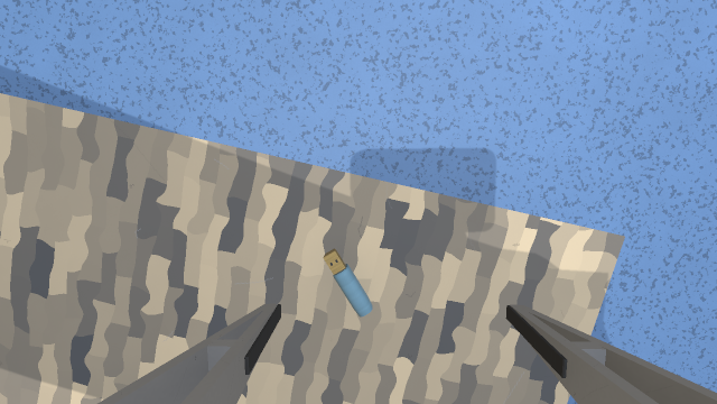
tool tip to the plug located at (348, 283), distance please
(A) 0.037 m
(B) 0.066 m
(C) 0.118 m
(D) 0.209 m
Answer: B
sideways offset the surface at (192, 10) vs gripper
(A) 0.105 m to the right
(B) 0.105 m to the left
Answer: B
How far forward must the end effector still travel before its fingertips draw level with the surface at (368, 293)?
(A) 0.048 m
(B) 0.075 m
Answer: B
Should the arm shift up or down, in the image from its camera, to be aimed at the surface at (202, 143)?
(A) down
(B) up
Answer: B
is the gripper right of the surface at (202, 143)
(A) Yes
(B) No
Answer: A
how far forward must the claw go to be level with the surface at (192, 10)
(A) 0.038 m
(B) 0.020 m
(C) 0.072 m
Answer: C
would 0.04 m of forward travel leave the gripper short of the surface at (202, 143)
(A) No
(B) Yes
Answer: B
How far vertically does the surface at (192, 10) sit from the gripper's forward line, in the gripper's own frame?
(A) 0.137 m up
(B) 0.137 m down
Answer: A
